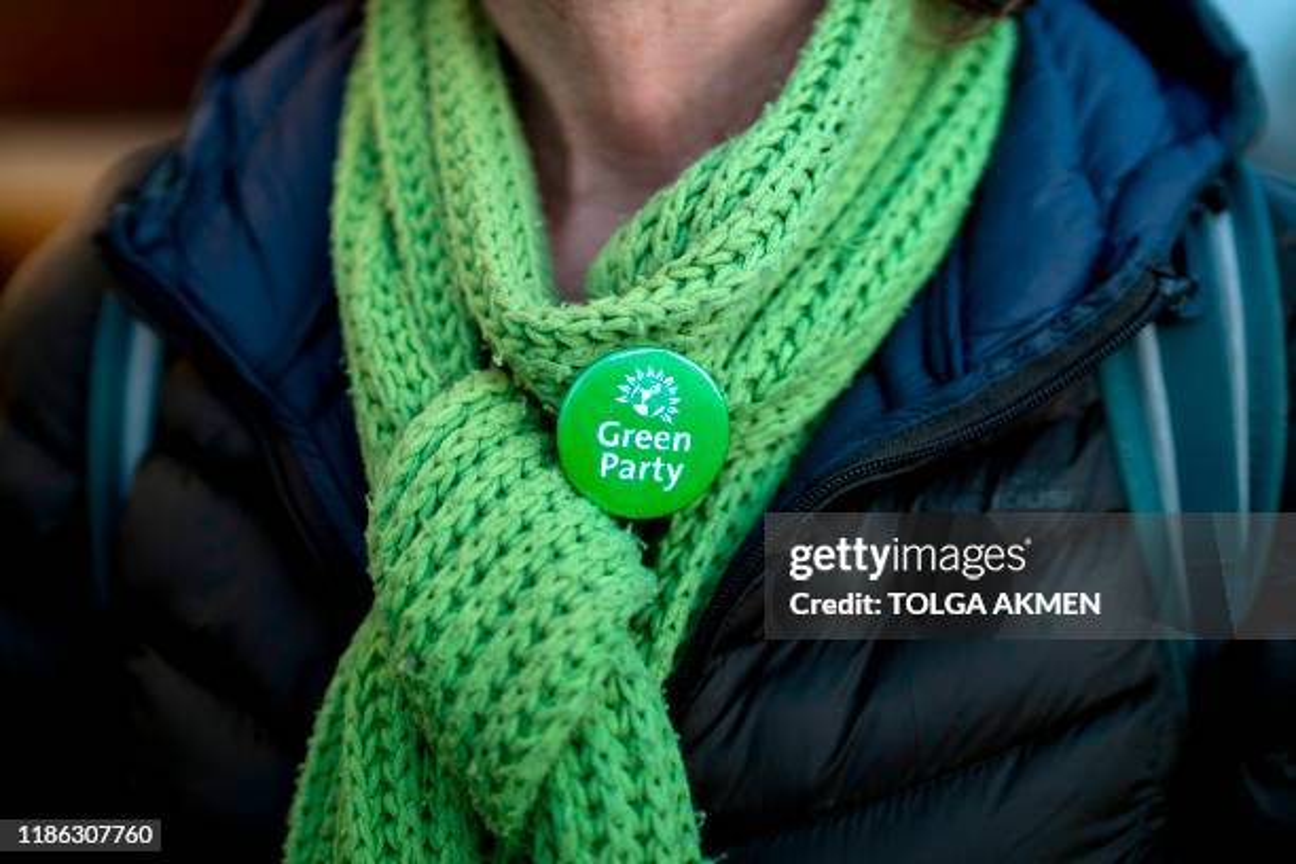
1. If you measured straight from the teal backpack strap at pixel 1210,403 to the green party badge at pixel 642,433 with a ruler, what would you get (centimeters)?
13.5
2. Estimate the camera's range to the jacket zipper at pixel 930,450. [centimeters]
42.8
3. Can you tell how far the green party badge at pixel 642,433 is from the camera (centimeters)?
43.0
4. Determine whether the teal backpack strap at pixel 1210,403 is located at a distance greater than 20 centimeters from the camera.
Yes
